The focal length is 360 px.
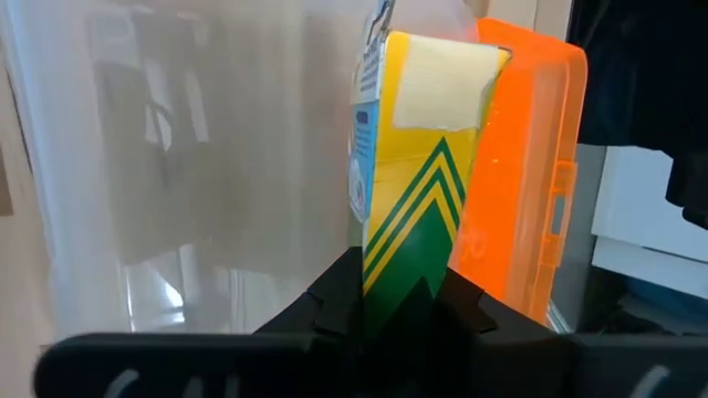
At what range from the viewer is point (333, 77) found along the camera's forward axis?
0.476 feet

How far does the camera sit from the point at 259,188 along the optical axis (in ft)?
0.443

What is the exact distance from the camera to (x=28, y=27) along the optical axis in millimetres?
89

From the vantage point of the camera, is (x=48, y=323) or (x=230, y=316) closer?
(x=48, y=323)

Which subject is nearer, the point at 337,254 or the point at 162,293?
the point at 162,293

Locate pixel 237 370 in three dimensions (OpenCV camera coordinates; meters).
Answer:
(-0.012, 0.017, 0.036)

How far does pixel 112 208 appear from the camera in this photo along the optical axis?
0.352 ft

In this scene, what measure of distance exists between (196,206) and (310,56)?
70mm

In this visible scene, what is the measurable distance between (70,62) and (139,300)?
0.240 ft

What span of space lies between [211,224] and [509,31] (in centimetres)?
18.1

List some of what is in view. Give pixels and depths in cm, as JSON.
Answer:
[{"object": "yellow-green crayon box", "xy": [419, 178], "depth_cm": 6.6}]

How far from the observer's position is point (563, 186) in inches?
9.58

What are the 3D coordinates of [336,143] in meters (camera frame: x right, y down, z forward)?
(-0.008, -0.025, 0.153)

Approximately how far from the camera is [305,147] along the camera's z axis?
5.66 inches

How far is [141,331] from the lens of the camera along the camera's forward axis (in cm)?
11.8

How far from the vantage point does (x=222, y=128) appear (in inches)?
4.82

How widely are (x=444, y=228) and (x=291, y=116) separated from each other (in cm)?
8.9

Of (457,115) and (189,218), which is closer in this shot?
(457,115)
